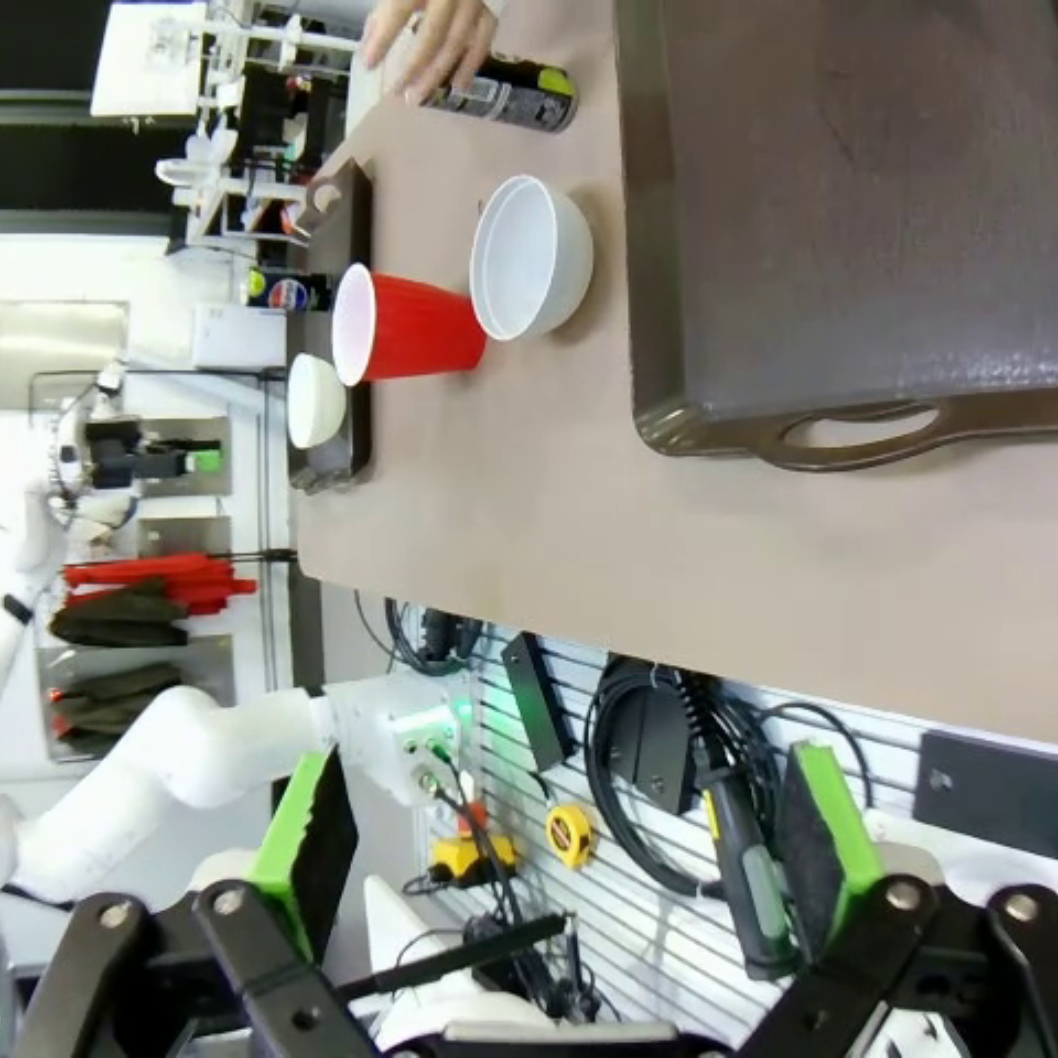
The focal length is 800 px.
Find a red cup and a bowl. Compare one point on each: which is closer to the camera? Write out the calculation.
Red cup: at (400, 329), depth ≈ 59.6 cm
Bowl: at (316, 397), depth ≈ 89.5 cm
Depths: 59.6 < 89.5
Closer to the camera: red cup
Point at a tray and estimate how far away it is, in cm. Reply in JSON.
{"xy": [880, 230], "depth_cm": 32.9}
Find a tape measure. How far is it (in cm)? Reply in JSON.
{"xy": [571, 832], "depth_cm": 81.1}
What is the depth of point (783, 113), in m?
0.367
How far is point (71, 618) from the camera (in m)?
3.711
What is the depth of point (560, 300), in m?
0.500
